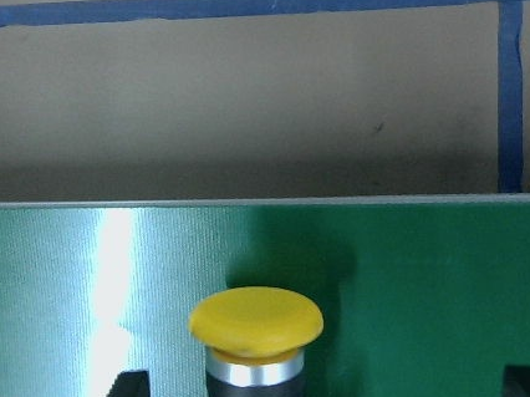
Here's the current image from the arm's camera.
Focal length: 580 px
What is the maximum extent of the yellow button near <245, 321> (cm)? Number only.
4.0
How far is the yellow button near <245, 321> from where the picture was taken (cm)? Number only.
16.6
